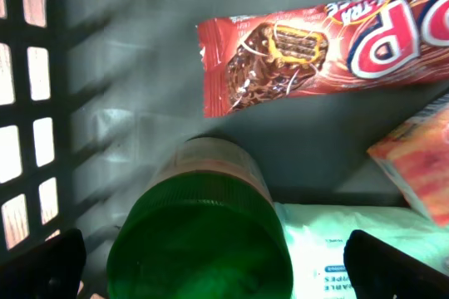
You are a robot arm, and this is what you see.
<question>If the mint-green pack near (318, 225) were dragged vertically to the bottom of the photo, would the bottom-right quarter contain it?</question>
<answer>yes</answer>
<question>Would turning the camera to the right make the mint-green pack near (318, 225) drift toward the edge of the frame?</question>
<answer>no</answer>
